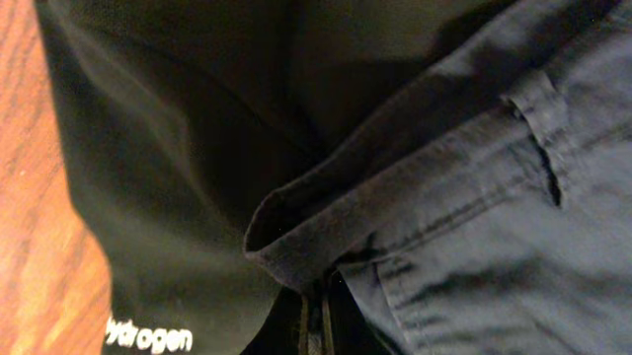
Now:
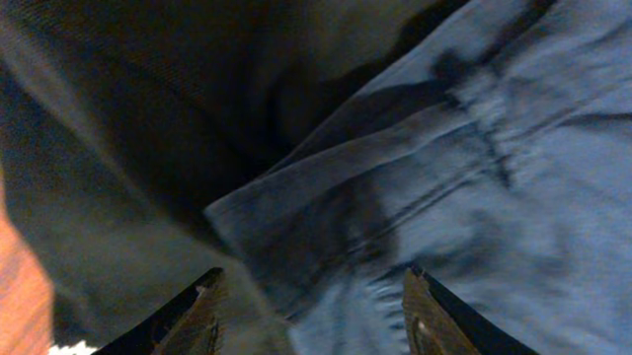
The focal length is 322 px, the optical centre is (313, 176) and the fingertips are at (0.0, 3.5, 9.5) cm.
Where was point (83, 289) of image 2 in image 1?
[134, 272]
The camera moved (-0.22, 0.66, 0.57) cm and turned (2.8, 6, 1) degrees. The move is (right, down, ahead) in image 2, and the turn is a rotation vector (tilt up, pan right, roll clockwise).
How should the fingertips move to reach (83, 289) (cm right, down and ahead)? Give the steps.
In image 1: (134, 272)
Lens distortion: small
Corrected for the turn = (134, 272) rotated by (-2.8, -6, -1) degrees = (85, 300)
Disparity in y = 300 − 289 = 11 px
Pixels from centre = 300 − 176 = 124 px
Depth = (focal length × move down − pixels from centre × move ahead) ÷ disparity = (322 × 0.66 − 124 × 0.57) ÷ 11 = (212.52 − 70.68) ÷ 11 = 141.84 ÷ 11 = 12.9 cm
Right of the camera = (x − centre x) × depth ÷ focal length = (83 − 313) × 12.9 ÷ 322 = -9.2 cm
Down from the camera = (y − centre y) × depth ÷ focal length = (289 − 176) × 12.9 ÷ 322 = 4.5 cm
From the fingertips = (right, down, depth) − fingertips = (-9.2, 4.5, 12.9) − (0.0, 3.5, 9.5) = (-9.2, 1.0, 3.4) cm
Between the fingers? no
